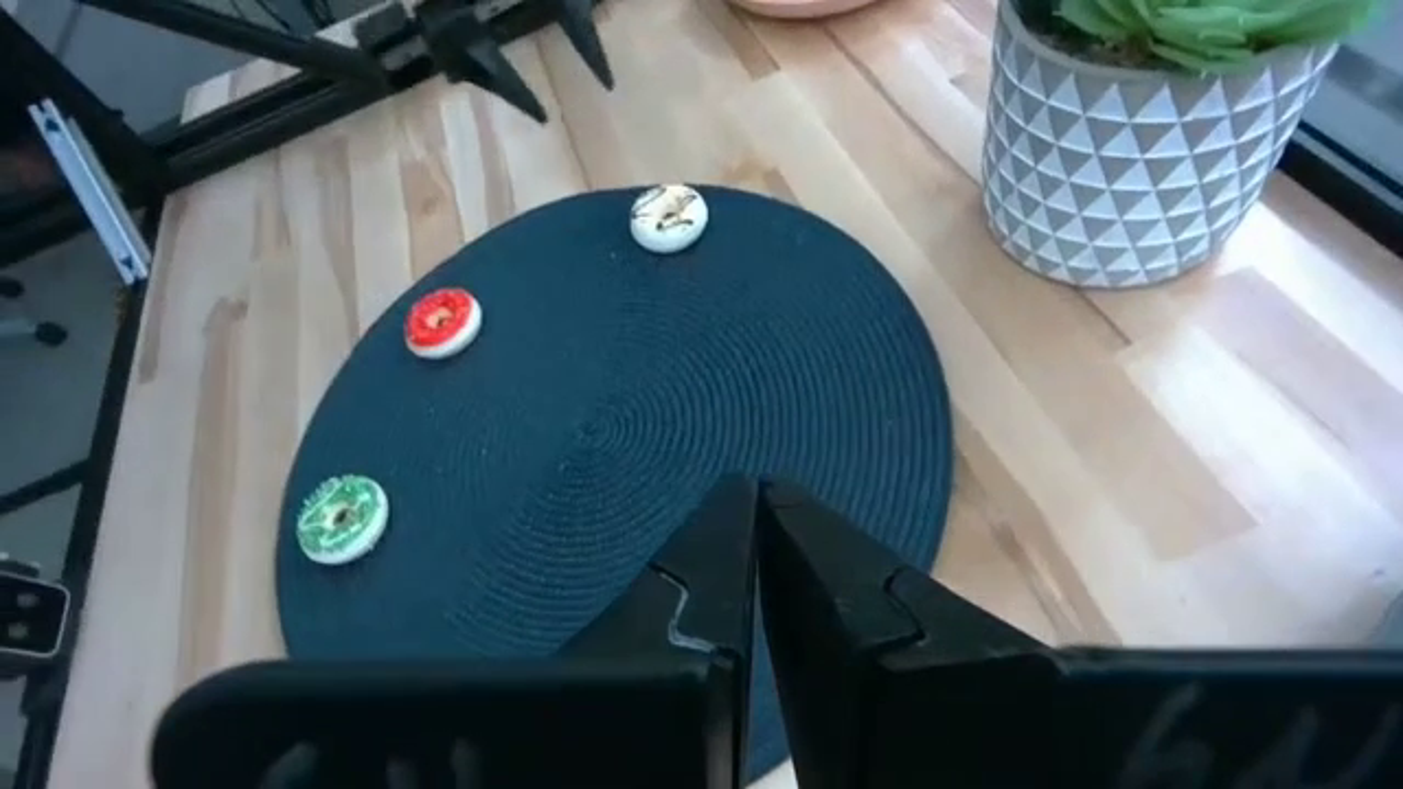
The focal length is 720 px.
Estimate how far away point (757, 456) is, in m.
0.36
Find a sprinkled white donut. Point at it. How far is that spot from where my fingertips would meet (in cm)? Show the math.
Where the fingertips would meet: pixel (766, 512), depth ≈ 10.9 cm
Sprinkled white donut: pixel (669, 215), depth ≈ 44.3 cm
Ahead = object depth − fingertip depth = 44.3 − 10.9 = 33.4 cm
Right of the fingertips ≈ -2.7 cm
Down from the fingertips ≈ -12.7 cm
Distance = √(ahead² + right² + down²) = √(33.4² + (-2.7)² + (-12.7)²) = 35.8 cm
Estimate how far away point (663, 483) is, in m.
0.37
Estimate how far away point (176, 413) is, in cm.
49.1
